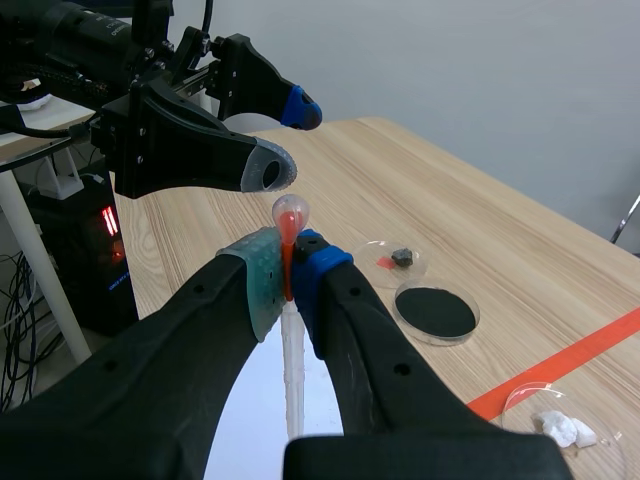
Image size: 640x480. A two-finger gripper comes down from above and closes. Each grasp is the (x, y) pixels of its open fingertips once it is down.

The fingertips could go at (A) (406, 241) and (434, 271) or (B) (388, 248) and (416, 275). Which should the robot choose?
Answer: B

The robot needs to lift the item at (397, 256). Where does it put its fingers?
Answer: [[382, 257], [420, 265]]

